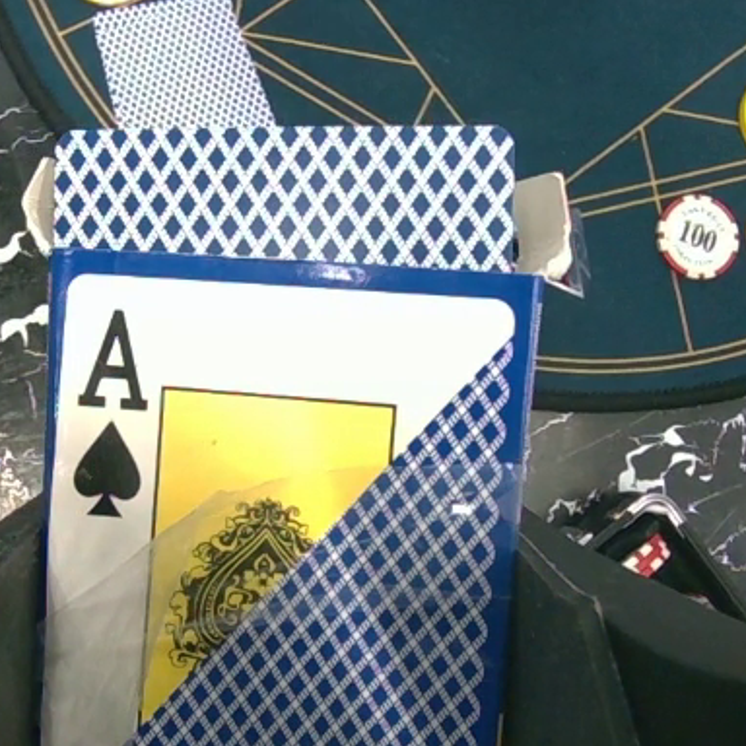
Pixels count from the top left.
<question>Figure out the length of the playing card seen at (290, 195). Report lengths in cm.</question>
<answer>Roughly 6.1 centimeters at its longest.</answer>
